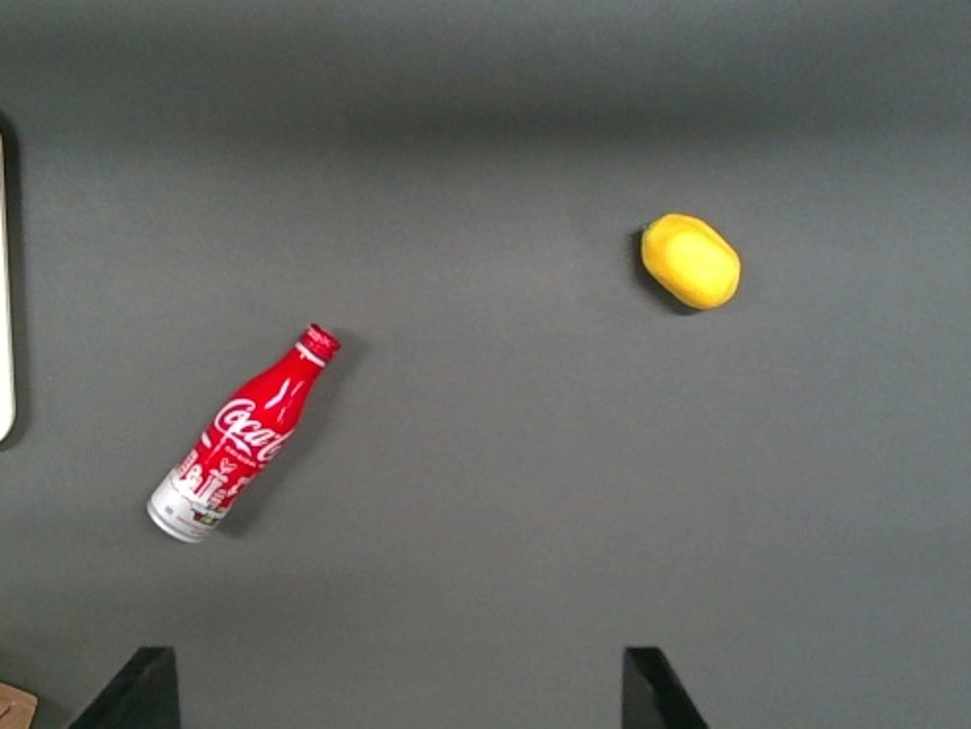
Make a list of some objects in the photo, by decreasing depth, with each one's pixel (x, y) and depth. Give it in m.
1. yellow lemon: [688, 256], 0.548 m
2. red coca-cola bottle: [260, 417], 0.546 m

